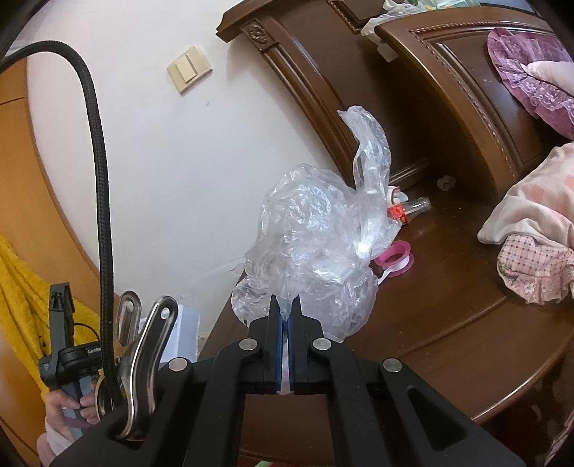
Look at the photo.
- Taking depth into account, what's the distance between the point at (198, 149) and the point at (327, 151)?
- 26.7 cm
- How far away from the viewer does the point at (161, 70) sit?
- 35.5 cm
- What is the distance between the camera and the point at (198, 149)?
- 43.6 cm
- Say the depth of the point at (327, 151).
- 41.2 cm
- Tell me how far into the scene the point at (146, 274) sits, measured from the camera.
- 62.1 cm
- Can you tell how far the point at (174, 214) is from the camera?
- 51.2 cm
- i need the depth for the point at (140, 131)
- 42.5 cm
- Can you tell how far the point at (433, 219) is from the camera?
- 25.7 cm
